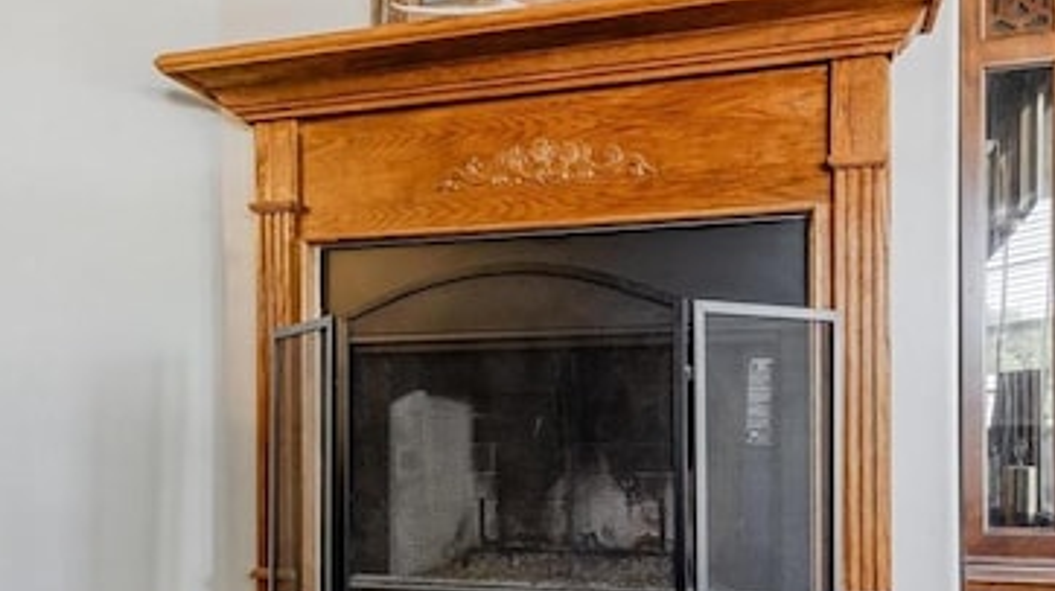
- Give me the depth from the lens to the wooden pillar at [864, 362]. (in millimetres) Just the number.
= 1670
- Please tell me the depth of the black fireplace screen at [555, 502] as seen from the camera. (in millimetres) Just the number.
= 1717
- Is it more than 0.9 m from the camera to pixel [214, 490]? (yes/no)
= Yes.
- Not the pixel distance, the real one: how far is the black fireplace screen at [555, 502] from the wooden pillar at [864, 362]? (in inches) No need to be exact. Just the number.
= 23
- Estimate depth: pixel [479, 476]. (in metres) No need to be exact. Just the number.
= 1.74
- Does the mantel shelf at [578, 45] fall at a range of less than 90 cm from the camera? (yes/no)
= No.
